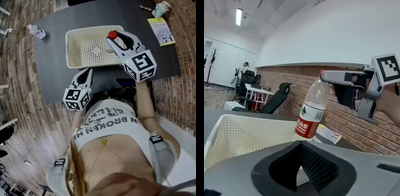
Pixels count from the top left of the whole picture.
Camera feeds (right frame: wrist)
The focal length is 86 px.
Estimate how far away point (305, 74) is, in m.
1.29
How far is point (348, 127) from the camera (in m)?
0.72
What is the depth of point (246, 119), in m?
0.32
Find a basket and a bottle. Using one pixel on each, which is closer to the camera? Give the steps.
Basket: at (238, 136), depth ≈ 30.7 cm
Bottle: at (310, 110), depth ≈ 22.6 cm
Comparison: 22.6 < 30.7
Closer: bottle
